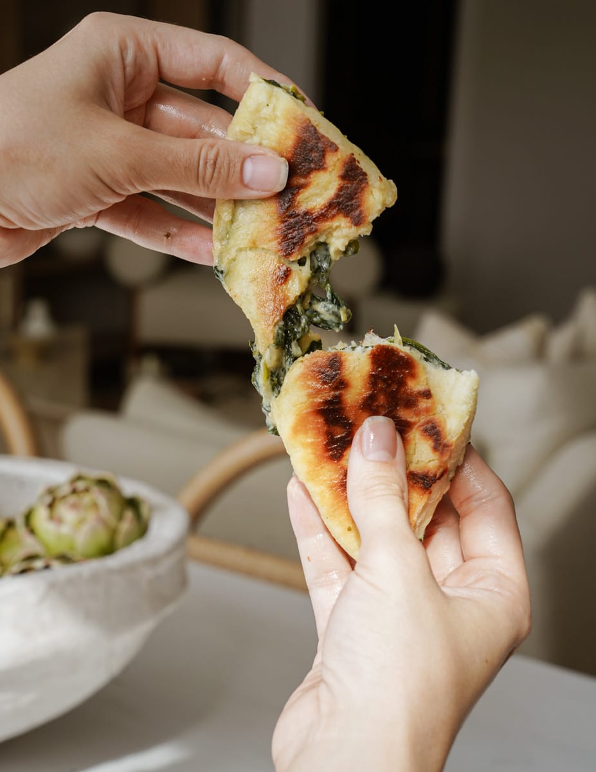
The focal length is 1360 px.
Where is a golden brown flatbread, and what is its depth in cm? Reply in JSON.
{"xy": [293, 228], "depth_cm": 49.0}
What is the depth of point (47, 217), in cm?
51.6
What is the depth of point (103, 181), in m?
0.49
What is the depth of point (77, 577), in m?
0.53
